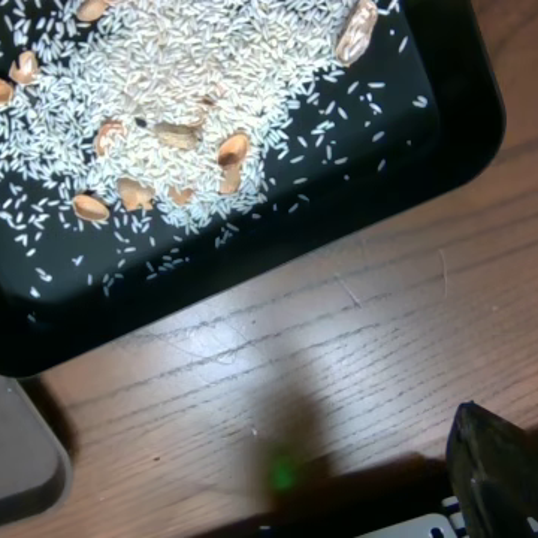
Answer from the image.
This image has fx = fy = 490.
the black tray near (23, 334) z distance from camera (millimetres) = 282
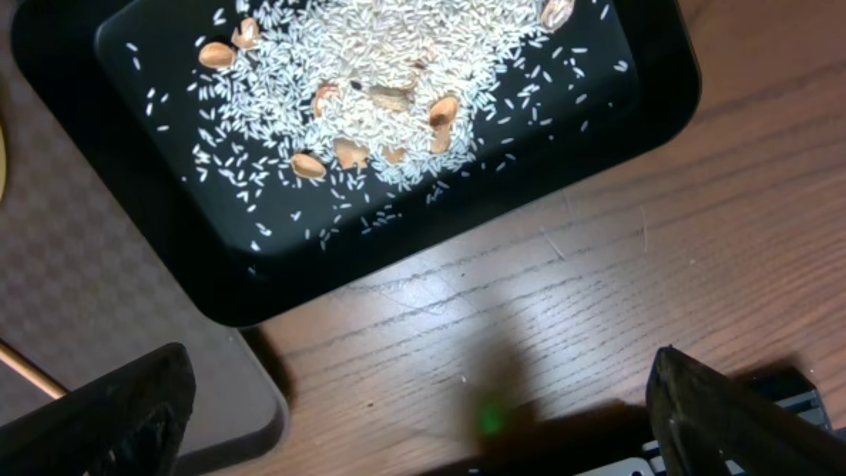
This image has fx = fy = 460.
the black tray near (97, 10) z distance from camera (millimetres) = 231
